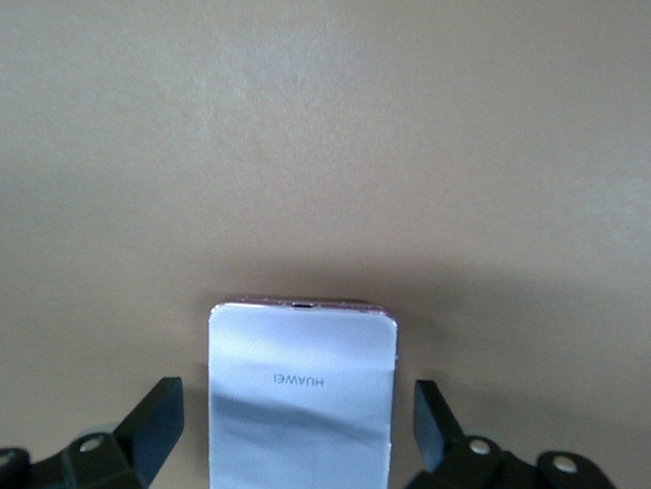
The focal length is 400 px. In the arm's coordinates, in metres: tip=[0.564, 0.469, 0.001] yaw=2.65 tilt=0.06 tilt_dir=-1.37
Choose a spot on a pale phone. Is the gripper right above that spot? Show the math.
Pale phone: pixel (301, 371)
Spot straight below the gripper: (302, 389)
Offset right in the picture ≈ 0.002 m
Offset up in the picture ≈ 0.013 m
Picture right, in the arm's axes = (cos(yaw), sin(yaw)) = (cos(2.65), sin(2.65)) = (-0.882, 0.472)
Picture up, in the arm's axes = (-sin(yaw), cos(yaw)) = (-0.472, -0.882)
Move = offset right · picture right + offset up · picture up = 0.002 · (-0.882, 0.472) + 0.013 · (-0.472, -0.882) = (-0.008, -0.011) m
Goal = tip + move = (0.564, 0.469) + (-0.008, -0.011) = (0.556, 0.458) m
Distance to move = √((-0.008)² + (-0.011)²) = 0.014 m
Lined up (within 0.02 m)? 0.014 < 0.02, so yes
